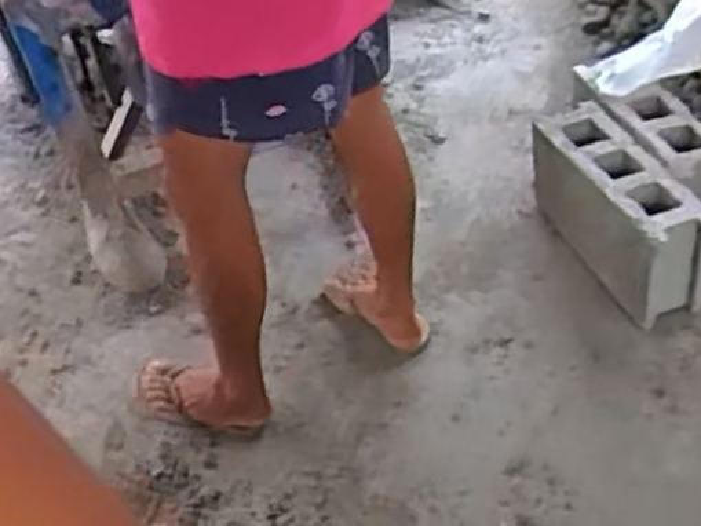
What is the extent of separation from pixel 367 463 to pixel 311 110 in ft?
1.91

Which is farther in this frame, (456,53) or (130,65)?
(456,53)

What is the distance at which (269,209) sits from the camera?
1.92 meters

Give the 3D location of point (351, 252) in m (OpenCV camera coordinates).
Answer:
(0.003, -0.020, 1.819)

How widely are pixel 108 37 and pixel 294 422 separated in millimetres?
738

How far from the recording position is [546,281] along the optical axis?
5.563 ft

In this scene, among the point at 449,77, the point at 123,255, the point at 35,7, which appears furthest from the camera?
the point at 449,77

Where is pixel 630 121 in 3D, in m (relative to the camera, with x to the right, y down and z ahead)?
(0.504, -0.255, 1.677)

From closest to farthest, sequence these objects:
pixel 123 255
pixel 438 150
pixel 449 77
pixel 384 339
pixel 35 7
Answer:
pixel 35 7 → pixel 384 339 → pixel 123 255 → pixel 438 150 → pixel 449 77

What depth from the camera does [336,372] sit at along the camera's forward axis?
1.59 m

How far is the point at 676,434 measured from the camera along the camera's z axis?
143.2cm

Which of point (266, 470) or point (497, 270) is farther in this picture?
point (497, 270)

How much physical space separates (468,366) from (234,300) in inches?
17.26

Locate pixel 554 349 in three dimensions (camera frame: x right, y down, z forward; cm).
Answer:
(34.5, 14.6, 158.0)

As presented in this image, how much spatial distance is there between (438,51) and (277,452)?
1.22 m

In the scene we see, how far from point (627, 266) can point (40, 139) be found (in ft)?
4.49

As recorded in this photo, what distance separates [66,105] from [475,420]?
0.85 meters

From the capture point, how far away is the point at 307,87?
1.13 m

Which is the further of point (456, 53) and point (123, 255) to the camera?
point (456, 53)

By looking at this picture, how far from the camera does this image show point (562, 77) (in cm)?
216.8

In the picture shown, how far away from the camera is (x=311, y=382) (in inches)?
62.75

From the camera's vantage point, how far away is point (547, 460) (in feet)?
4.65

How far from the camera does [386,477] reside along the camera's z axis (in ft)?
4.71
